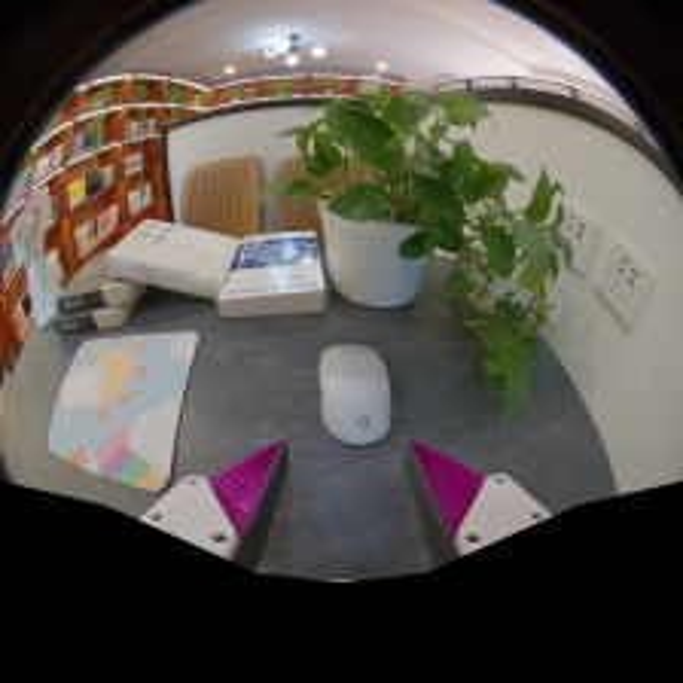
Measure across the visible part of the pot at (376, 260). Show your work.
Physical size ≈ 12.4 cm
Edge pixels: (328, 249), (422, 275)
Apparent size = √((422 − 328)² + (275 − 249)²) = 98 px
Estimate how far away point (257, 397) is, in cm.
24.6
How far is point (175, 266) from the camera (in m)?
0.307
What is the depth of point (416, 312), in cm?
36.0
